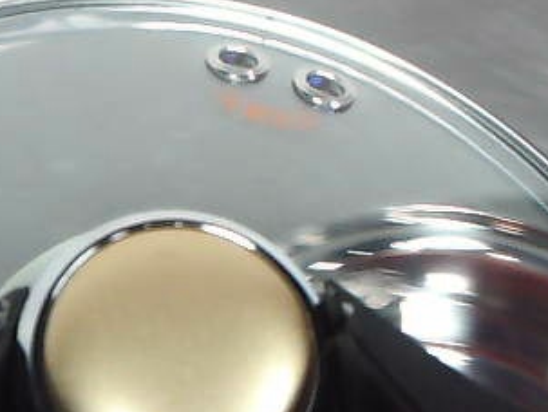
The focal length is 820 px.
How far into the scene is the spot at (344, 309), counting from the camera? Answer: Looking through the camera, the spot at (344, 309) is about 122 millimetres away.
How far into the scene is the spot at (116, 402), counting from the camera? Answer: Looking through the camera, the spot at (116, 402) is about 101 millimetres away.
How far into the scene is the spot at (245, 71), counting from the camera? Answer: Looking through the camera, the spot at (245, 71) is about 226 millimetres away.
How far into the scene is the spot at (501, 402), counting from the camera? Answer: Looking through the camera, the spot at (501, 402) is about 98 millimetres away.
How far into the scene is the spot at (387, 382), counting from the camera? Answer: Looking through the camera, the spot at (387, 382) is about 101 millimetres away.
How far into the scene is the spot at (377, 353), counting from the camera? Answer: Looking through the camera, the spot at (377, 353) is about 108 millimetres away.
